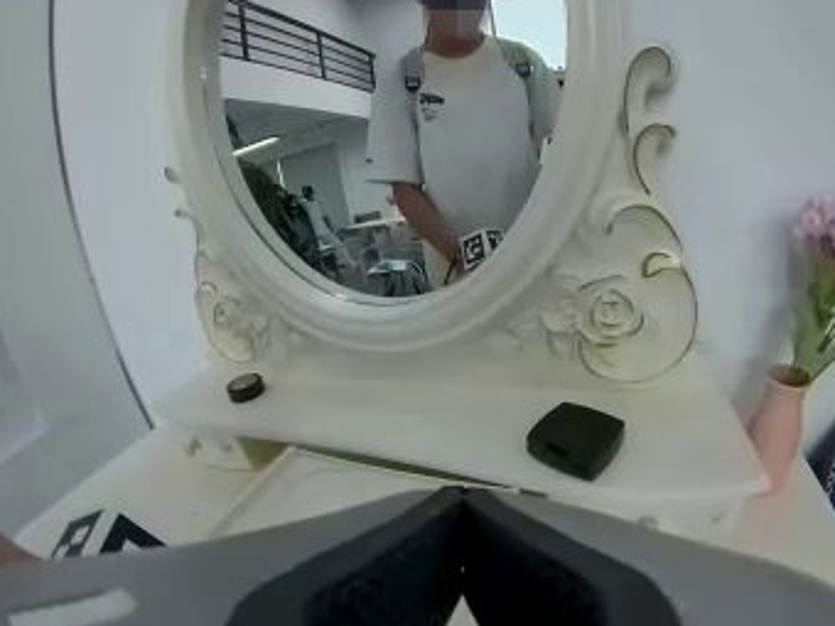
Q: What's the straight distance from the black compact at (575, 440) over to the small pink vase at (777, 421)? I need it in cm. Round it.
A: 20 centimeters.
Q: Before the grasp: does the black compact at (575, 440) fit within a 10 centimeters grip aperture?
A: Yes.
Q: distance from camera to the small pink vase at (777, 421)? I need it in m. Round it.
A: 0.28 meters.
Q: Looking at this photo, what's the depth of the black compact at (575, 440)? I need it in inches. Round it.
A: 11 inches.
